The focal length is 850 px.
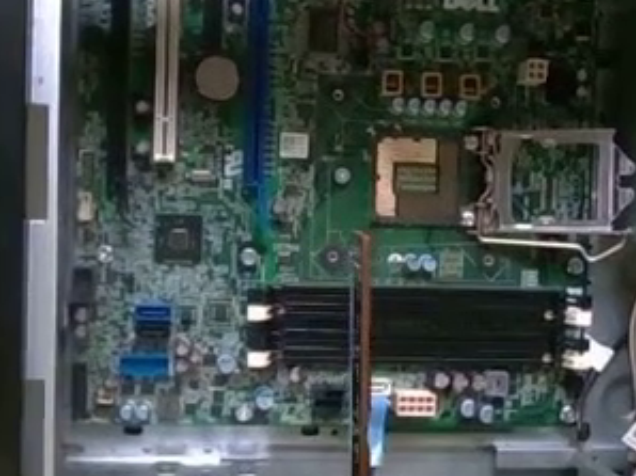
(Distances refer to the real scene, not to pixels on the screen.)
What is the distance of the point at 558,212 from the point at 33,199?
10.26 inches

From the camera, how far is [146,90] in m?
0.38

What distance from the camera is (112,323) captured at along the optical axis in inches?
15.11

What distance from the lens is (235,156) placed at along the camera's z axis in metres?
0.39

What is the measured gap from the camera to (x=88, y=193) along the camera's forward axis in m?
0.38

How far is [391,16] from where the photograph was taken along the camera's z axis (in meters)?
0.40

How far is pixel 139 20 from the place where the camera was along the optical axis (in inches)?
14.94

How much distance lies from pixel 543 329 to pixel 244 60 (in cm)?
18.9

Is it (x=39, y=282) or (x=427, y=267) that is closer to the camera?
(x=39, y=282)

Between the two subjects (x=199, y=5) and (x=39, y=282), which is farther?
(x=199, y=5)

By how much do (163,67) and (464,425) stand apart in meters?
0.22

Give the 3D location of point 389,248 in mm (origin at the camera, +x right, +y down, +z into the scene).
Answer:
(33, 5, 399)

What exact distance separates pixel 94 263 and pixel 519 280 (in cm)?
20.0

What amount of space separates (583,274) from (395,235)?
0.309 feet

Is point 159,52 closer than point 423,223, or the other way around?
point 159,52

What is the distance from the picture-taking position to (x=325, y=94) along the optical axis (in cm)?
39.3

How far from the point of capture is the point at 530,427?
42.1 centimetres

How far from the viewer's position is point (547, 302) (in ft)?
1.32

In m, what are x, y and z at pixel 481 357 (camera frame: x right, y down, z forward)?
(0.077, 0.057, 0.400)

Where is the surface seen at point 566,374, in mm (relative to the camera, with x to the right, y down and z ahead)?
(121, 67, 412)

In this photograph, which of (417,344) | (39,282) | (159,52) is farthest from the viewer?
(417,344)

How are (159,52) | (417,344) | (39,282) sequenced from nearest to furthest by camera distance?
(39,282), (159,52), (417,344)

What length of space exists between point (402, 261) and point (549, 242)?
0.07 m
